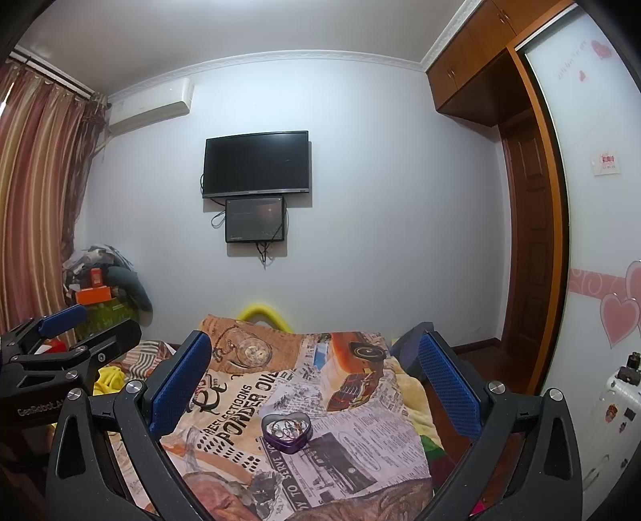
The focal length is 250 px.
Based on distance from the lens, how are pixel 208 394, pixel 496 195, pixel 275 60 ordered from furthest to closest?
pixel 496 195
pixel 275 60
pixel 208 394

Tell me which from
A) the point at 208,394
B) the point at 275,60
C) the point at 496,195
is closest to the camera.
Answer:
the point at 208,394

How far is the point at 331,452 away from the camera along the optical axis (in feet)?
1.174

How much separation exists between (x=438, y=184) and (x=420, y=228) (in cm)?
38.4

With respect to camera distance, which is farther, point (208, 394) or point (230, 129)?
point (230, 129)

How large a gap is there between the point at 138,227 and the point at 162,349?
1.083 meters

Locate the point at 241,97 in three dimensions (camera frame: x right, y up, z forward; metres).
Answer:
(-0.539, 1.269, 1.515)

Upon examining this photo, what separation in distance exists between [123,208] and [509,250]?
3.246 meters

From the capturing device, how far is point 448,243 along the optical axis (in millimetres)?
1672

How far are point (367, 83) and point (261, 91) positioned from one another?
82.8 centimetres

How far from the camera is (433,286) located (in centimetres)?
169.9

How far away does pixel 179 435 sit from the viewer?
326 millimetres

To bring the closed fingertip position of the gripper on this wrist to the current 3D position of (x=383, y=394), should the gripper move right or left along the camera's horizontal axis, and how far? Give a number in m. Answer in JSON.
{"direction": "right", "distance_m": 0.188}

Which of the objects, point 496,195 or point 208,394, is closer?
point 208,394

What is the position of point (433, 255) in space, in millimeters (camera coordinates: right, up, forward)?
(891, 66, 1676)

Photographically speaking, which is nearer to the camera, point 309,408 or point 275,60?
point 309,408

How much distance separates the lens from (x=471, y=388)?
73 mm

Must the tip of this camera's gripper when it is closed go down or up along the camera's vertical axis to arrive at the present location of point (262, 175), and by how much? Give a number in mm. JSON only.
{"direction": "up", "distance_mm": 614}

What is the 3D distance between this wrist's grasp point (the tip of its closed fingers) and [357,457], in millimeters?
383

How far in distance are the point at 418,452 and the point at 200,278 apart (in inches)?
65.00

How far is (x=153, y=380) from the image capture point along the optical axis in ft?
0.252

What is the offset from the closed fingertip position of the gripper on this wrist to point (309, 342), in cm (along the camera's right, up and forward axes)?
(-1.5, -29.6, 89.9)

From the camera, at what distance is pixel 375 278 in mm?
1673

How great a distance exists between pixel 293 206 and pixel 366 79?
1.221 m

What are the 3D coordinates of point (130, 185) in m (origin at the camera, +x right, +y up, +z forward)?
(-1.475, 0.645, 1.539)

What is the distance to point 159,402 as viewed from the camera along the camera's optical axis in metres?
0.068

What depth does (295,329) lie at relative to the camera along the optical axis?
66.39 inches
